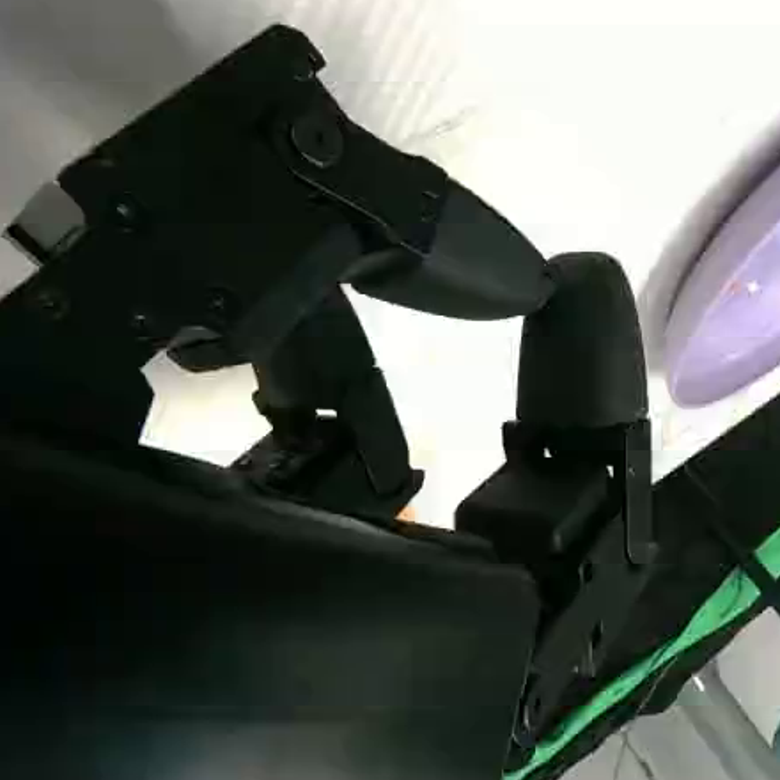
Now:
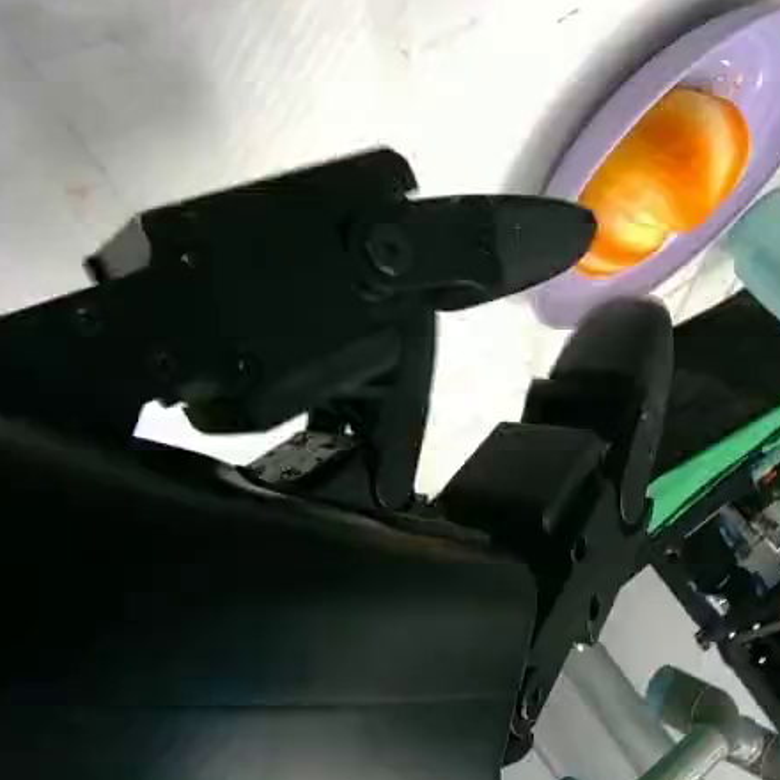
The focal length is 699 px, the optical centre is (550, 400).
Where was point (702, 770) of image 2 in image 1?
out of view
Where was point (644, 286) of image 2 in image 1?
[779, 357]
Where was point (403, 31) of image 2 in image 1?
[553, 175]
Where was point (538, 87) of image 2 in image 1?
[679, 197]
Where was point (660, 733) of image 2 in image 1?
out of view
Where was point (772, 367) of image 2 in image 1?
out of view
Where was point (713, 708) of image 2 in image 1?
out of view
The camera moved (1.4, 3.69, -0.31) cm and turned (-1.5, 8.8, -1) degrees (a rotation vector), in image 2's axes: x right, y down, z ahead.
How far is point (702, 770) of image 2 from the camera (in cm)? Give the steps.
Match in image 1: out of view, so can't triangulate
Estimated depth ≈ 125.7 cm
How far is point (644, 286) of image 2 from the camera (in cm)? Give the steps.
Match in image 1: (779, 357)
Lens distortion: small
Without the rotation = (779, 357) rotated by (1.5, -8.8, 1) degrees = (666, 343)
Shift in y = 343 - 286 = 57 px
Pixels from centre = 343 - 400 = -57 px
Depth = (focal length · move down - pixels from centre · move ahead) / shift = (699 · 3.69 - (-57) · (-0.31)) / 57 = (2579.31 - 17.67) / 57 = 2561.64 / 57 = 44.9 cm
